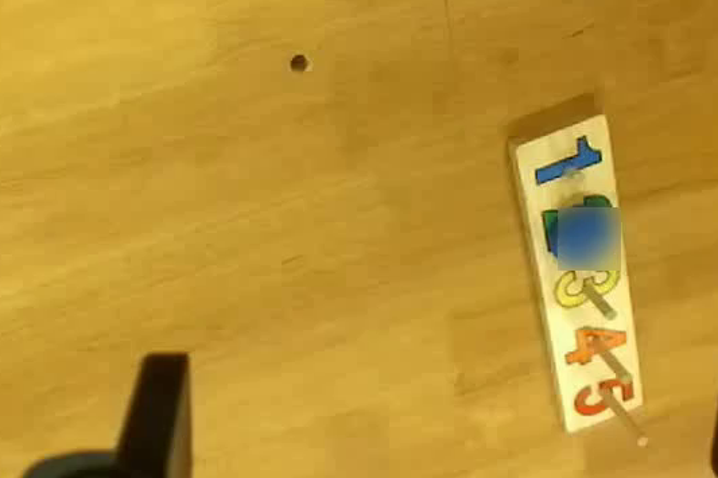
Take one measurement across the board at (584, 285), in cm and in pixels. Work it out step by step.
True span ≈ 5.9 cm
Edges: (536, 294), (629, 277)
Apparent span = sqrt((629 - 536)^2 + (294 - 277)^2) = 95 px
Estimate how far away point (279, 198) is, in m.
0.536
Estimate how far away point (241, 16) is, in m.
0.486
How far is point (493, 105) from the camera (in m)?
0.535
